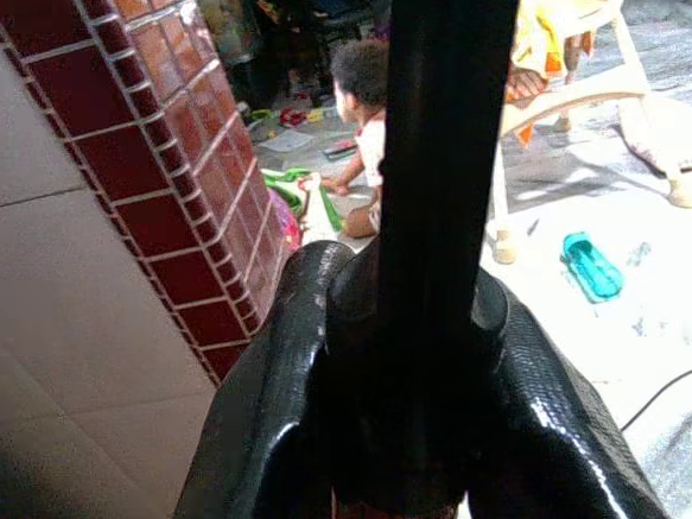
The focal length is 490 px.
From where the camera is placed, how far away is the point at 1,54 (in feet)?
0.98

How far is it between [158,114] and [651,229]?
4.075ft

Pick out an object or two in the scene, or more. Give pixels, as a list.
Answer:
- dark pole (433, 214)

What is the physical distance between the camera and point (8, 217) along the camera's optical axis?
374 mm

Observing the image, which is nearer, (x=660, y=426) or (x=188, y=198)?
(x=188, y=198)

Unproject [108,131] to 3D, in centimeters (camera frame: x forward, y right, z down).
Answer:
(32.1, -15.6, -8.4)

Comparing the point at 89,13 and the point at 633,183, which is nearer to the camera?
the point at 89,13

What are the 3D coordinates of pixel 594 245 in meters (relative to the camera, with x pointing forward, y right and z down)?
(1.133, 0.589, -0.034)

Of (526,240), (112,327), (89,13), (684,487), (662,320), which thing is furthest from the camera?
(526,240)

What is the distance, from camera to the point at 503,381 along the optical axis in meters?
0.06

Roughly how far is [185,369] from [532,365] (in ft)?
1.46

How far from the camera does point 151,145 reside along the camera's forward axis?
328 mm

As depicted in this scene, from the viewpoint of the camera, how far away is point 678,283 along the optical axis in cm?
103.9

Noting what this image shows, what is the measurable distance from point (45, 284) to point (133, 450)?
0.25 meters

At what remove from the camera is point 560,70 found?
1.14 meters

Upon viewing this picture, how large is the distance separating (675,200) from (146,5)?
1.35 metres

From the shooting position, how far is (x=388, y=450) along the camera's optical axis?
6.5 centimetres

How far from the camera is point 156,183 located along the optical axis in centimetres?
34.2
